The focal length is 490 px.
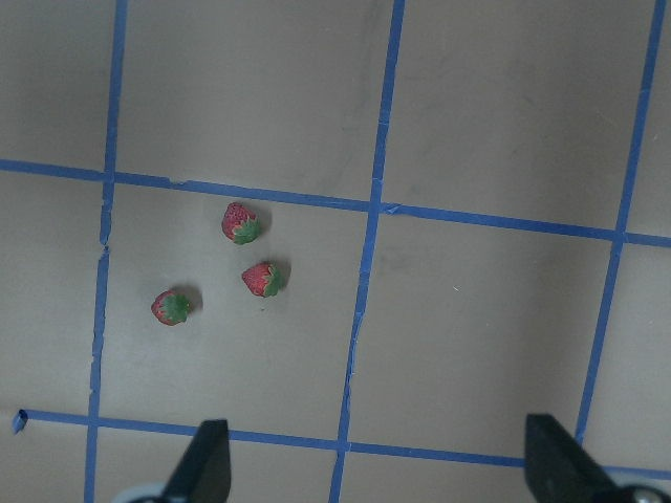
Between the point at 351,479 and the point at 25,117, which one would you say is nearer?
the point at 25,117

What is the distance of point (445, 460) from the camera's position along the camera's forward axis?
0.481 meters

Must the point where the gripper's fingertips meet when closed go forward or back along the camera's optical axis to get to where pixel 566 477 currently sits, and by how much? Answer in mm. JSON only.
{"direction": "back", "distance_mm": 42}

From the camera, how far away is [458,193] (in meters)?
0.452

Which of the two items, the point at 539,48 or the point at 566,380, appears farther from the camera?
the point at 566,380

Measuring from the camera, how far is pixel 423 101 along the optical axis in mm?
441

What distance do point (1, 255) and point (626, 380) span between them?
1.991 feet

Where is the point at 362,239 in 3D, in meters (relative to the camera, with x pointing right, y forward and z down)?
(0.024, 0.454, -0.013)

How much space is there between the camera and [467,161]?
0.449m

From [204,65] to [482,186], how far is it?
274mm

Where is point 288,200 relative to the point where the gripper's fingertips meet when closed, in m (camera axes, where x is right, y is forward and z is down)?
(-0.057, 0.288, -0.106)

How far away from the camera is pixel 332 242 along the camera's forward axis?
454 millimetres

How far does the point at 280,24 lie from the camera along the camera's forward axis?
43.0 centimetres

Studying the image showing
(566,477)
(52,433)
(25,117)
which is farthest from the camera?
(52,433)

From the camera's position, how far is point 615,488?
4.28 inches

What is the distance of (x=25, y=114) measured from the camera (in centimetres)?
43.3

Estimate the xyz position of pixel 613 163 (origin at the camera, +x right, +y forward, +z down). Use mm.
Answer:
(258, 453, -83)

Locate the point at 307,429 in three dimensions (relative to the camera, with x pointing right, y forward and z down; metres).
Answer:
(-0.028, 0.473, 0.171)

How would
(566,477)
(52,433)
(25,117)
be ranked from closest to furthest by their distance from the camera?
(566,477) → (25,117) → (52,433)

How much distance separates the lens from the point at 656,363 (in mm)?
476

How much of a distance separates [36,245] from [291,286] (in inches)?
9.34

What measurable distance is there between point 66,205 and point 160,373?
0.177 m

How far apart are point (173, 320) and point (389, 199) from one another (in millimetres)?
223

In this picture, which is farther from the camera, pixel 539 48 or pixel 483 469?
pixel 483 469

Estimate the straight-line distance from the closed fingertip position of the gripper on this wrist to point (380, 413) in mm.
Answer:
330

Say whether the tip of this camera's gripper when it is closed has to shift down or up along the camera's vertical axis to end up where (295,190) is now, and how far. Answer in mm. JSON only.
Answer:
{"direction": "up", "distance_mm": 116}

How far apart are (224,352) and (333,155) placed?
0.212 meters
